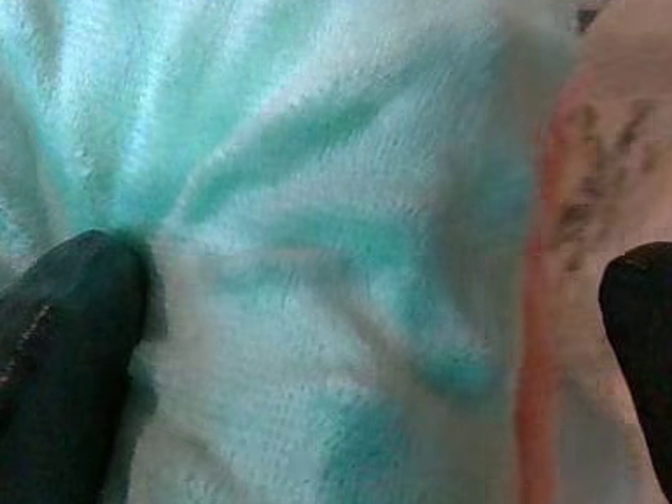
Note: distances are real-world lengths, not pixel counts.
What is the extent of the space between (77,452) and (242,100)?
0.172 ft

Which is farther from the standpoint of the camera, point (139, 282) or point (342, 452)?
point (139, 282)

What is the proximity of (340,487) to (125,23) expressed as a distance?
0.259 ft

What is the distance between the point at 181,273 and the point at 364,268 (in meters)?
0.03

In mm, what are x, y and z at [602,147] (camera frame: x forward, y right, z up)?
(721, 270, 106)

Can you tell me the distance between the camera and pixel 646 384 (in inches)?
3.80

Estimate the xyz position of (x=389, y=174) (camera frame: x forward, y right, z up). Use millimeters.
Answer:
(91, 7, 10)

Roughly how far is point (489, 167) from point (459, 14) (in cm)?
2.3

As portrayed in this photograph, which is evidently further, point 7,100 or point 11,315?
point 7,100

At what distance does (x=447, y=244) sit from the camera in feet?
0.29

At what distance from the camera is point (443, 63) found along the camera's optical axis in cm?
9.7

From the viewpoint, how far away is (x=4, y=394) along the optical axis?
6.5 centimetres

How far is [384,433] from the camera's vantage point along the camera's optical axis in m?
0.07

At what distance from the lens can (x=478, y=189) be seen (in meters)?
0.10

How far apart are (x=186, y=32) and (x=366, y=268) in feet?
0.16

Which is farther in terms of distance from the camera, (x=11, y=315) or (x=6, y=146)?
(x=6, y=146)

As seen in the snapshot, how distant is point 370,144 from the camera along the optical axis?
9.4 centimetres

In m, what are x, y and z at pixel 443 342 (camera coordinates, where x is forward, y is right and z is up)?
(0.084, 0.012, -0.010)

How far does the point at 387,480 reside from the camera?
0.07 meters

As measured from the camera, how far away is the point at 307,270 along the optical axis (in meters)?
0.09

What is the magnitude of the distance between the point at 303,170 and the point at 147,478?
1.67 inches
